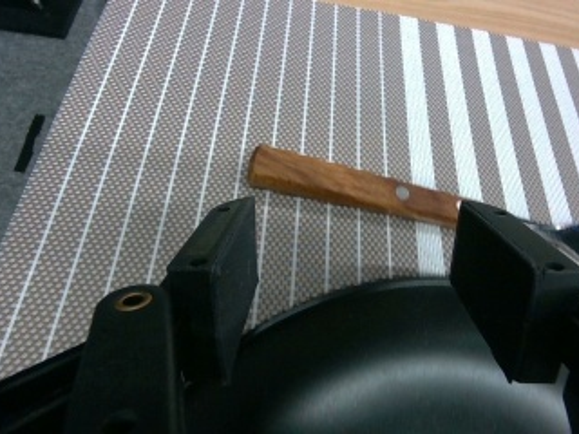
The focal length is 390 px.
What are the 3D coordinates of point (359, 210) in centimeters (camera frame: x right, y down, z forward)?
(2.9, -0.3, 16.3)

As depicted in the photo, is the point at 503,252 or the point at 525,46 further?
the point at 525,46

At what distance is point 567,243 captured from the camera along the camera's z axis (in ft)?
0.54

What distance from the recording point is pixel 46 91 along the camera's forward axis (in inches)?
36.38

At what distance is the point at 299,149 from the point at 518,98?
0.424ft

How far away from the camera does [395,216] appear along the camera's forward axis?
6.32 inches

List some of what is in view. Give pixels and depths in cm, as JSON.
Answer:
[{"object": "wooden-handled fork", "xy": [353, 185], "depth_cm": 15.5}, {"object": "round black plate", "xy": [408, 360], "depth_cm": 11.4}, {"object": "grey striped placemat", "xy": [161, 109], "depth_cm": 17.4}]

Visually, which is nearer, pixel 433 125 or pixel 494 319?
pixel 494 319

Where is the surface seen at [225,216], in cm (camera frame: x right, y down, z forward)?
(-1.5, 0.0, 9.4)

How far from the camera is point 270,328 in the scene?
0.11 meters

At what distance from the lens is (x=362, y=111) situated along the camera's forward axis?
187 millimetres

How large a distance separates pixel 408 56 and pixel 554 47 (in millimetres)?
103

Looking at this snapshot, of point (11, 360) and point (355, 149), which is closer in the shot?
point (11, 360)

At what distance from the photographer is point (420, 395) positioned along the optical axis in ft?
0.36

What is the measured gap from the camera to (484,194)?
6.85 inches

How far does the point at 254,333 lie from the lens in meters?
0.10

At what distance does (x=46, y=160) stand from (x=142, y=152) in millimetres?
35
